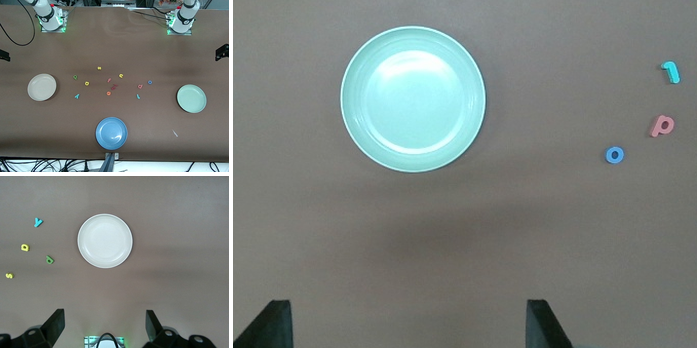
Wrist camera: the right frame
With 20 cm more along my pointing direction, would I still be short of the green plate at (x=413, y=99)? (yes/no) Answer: Yes.
